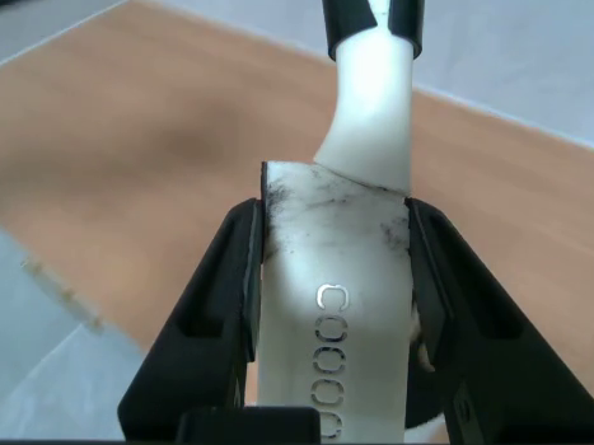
Operator: what is distance of the spatula at (x=372, y=84) to the camera
(a) 45.6 centimetres
(b) 19.6 centimetres
(c) 12.9 centimetres
(d) 29.9 centimetres
Robot: c
Operator: In this image, which is closer: point (x=47, y=343) or point (x=400, y=397)?
(a) point (x=400, y=397)
(b) point (x=47, y=343)
Robot: a
Operator: Need depth of point (x=17, y=212) from the camera.
(a) 38.3 centimetres
(b) 62.7 centimetres
(c) 14.2 centimetres
(d) 23.3 centimetres
Robot: b
Operator: Judging from the image, how far is point (x=263, y=214) from the spatula at (x=372, y=84)?
(a) 5.2 centimetres
(b) 3.0 centimetres
(c) 1.7 centimetres
(d) 9.3 centimetres
Robot: a
